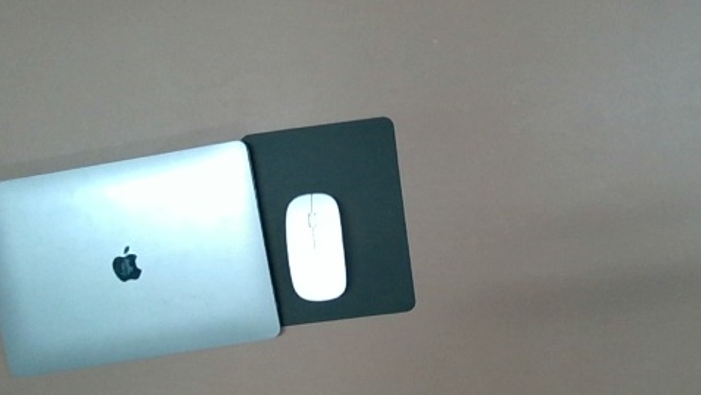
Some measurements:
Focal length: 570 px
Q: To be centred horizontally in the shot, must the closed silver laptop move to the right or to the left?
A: right
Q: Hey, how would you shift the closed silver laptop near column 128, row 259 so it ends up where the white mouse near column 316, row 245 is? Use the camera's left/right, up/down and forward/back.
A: right by 7.9 in, up by 0.6 in, back by 0.5 in
